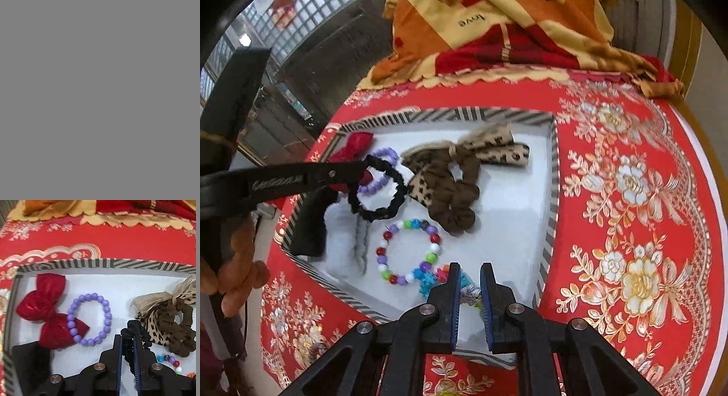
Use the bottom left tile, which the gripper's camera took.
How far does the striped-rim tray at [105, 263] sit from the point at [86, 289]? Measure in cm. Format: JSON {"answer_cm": 4.7}
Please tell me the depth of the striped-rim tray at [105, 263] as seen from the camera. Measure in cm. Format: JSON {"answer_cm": 19.5}
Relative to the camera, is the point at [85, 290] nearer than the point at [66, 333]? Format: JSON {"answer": false}
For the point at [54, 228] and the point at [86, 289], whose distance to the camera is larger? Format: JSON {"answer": "point at [54, 228]"}
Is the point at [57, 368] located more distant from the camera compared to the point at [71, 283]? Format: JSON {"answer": false}
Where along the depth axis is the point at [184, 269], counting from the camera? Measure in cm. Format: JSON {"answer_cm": 19.2}
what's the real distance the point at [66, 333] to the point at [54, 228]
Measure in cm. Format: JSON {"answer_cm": 23.0}
